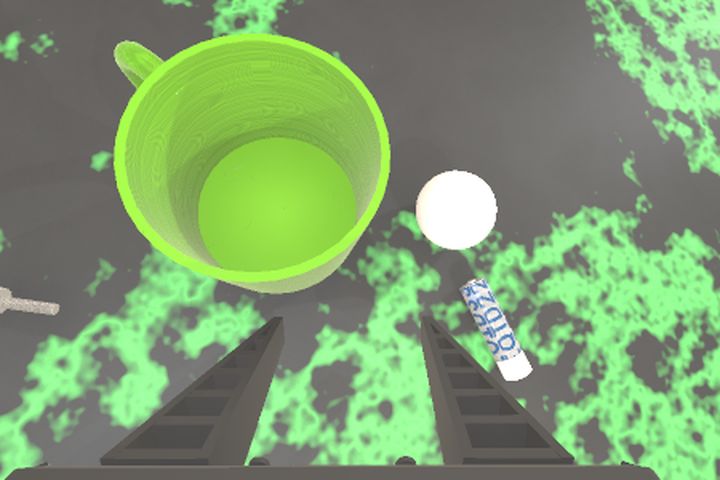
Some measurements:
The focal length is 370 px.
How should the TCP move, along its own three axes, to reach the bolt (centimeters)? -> left 15.0 centimeters, up 1.7 centimeters and back 0.7 centimeters
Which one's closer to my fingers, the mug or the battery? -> the battery
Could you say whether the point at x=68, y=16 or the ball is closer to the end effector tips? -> the ball
